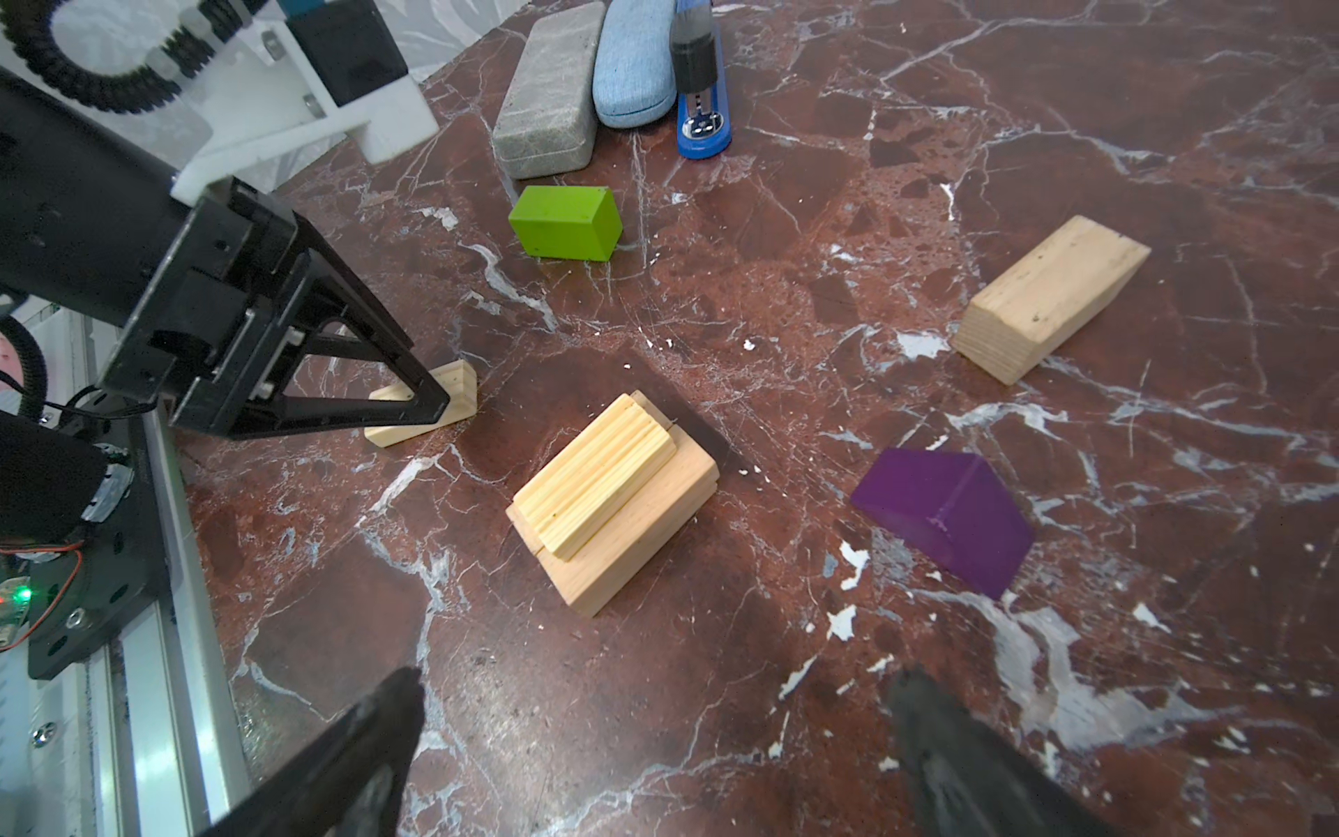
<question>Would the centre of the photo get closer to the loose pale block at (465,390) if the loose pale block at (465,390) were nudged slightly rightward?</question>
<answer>Yes</answer>
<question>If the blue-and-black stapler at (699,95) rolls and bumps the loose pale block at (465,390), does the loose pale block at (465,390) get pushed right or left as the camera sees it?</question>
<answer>Left</answer>
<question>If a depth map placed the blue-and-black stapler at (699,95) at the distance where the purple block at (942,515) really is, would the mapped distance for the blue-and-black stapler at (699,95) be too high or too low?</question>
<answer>Too low</answer>
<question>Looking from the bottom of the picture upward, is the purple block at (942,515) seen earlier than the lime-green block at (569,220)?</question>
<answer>Yes</answer>
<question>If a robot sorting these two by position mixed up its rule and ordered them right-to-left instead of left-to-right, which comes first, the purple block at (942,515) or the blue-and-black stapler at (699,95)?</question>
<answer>The purple block</answer>
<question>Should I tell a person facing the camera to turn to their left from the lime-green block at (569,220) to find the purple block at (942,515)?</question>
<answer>Yes</answer>
